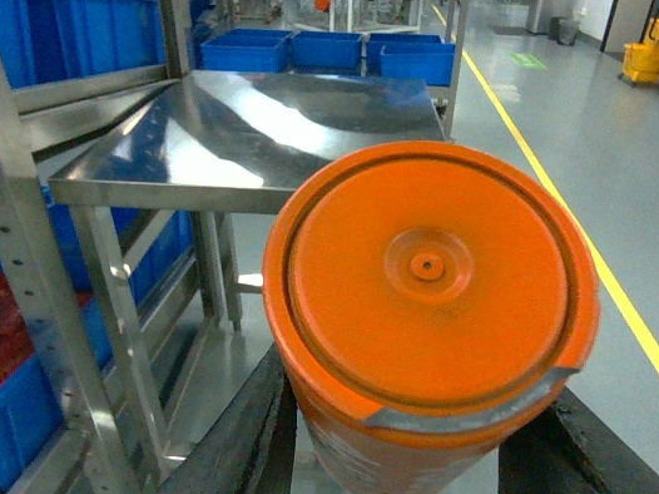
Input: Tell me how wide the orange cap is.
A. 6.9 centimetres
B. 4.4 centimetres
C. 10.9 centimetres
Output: B
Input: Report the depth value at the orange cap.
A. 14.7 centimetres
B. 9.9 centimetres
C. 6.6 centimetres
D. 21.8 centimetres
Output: C
